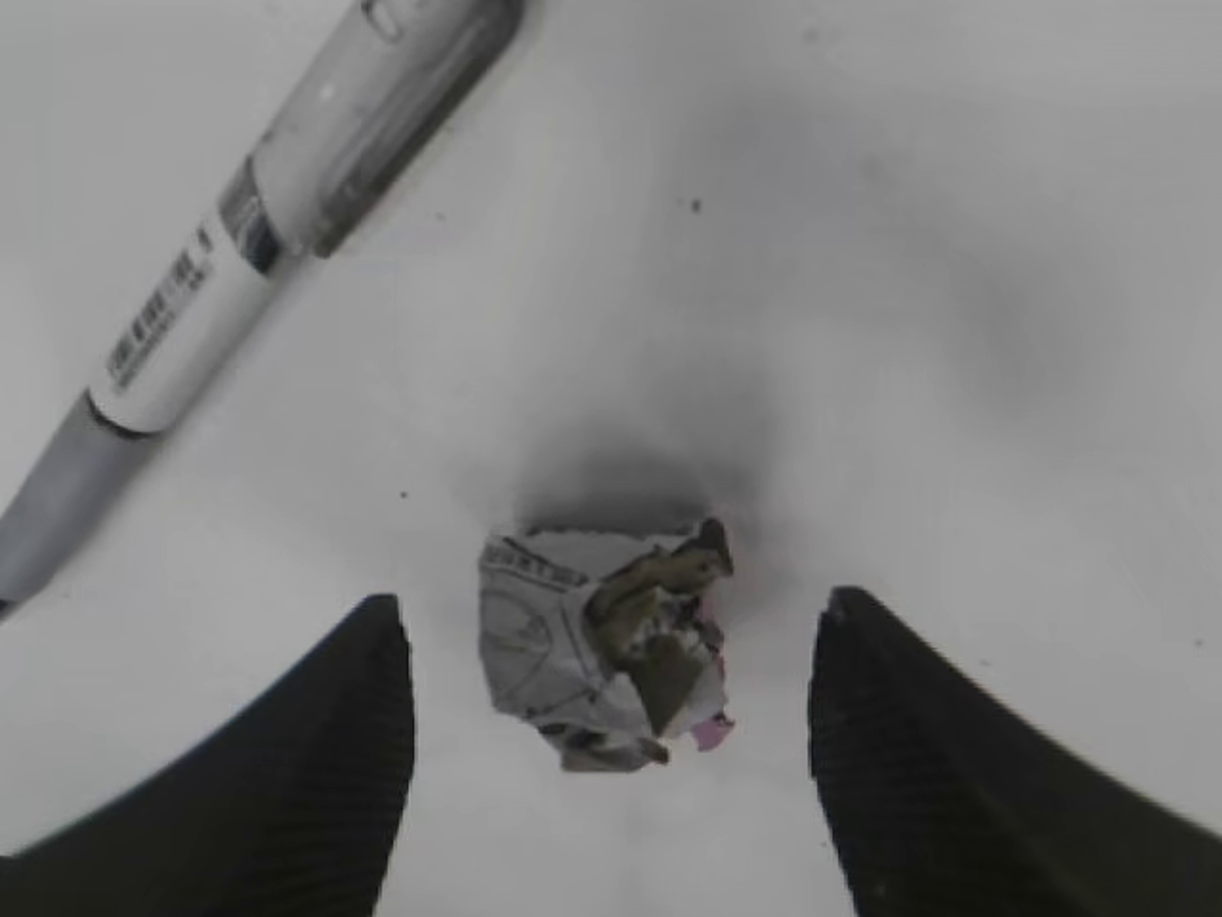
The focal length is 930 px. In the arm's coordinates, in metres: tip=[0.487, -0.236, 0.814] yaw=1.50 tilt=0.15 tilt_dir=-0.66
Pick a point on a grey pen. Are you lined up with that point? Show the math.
Grey pen: pixel (401, 62)
Going straight down, the gripper lands at: (605, 618)
Gap right in the picture ≈ -0.025 m
Gap up in the picture ≈ 0.063 m
Picture right, in the arm's axes = (cos(yaw), sin(yaw)) = (cos(1.50), sin(1.50)) = (0.071, 0.997)
Picture up, in the arm's axes = (-sin(yaw), cos(yaw)) = (-0.997, 0.071)
Move = gap right · picture right + gap up · picture up = -0.025 · (0.071, 0.997) + 0.063 · (-0.997, 0.071) = (-0.065, -0.020) m
New position = tip + move = (0.487, -0.236) + (-0.065, -0.020) = (0.422, -0.256) m
Distance to move = √((-0.065)² + (-0.020)²) = 0.068 m
Lined up (within 0.02 m)? 0.068 ≥ 0.02, so no
